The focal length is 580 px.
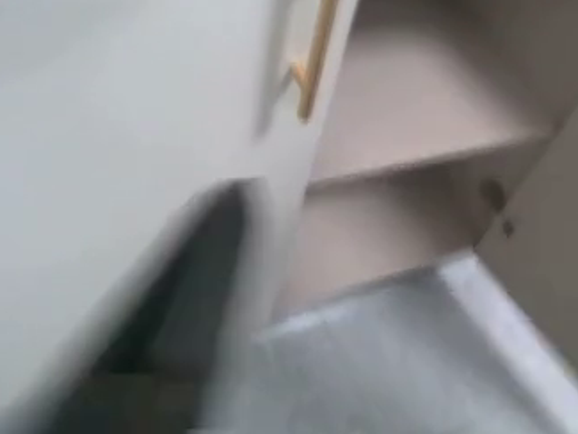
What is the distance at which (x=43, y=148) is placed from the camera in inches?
15.45

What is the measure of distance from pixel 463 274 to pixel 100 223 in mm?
731

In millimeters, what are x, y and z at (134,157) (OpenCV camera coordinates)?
(-107, -42, 434)

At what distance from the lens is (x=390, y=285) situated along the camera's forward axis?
1005mm

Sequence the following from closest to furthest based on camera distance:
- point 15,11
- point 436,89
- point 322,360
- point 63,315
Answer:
point 15,11, point 63,315, point 436,89, point 322,360

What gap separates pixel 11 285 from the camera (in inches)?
19.52

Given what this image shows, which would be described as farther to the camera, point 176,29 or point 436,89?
point 436,89

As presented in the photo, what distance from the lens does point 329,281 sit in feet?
2.774

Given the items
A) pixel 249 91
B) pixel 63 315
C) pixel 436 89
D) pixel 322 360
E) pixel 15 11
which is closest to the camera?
pixel 15 11

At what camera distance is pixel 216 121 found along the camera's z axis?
17.35 inches

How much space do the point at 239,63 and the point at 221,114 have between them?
4.7 centimetres

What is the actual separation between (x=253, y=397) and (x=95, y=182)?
54.7 centimetres

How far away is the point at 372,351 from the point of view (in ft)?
3.099

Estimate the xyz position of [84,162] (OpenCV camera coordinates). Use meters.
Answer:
(-0.135, -0.037, 0.418)

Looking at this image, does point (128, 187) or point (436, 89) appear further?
point (436, 89)

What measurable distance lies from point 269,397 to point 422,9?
24.51 inches

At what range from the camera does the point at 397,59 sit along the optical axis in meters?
0.756

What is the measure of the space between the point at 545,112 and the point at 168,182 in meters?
0.520

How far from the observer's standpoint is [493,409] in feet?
3.016

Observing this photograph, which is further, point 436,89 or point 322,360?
point 322,360

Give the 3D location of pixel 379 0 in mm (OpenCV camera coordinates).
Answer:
(131, -313, 827)

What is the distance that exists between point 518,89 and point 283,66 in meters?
0.463

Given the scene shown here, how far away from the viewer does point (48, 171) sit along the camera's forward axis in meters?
0.412
